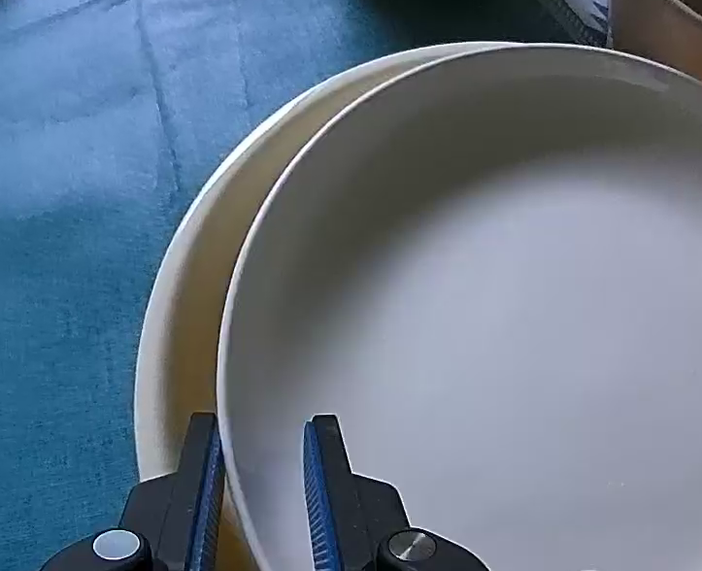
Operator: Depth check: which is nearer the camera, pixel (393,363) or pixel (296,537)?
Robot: Pixel (296,537).
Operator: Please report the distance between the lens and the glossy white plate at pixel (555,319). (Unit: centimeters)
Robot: 14.5 centimetres.
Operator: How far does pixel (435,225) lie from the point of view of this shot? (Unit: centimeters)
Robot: 15.2 centimetres.
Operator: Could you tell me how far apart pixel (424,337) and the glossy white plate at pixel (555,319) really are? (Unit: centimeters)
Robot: 3.4 centimetres.
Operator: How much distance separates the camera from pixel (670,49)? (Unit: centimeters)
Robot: 15.5 centimetres.
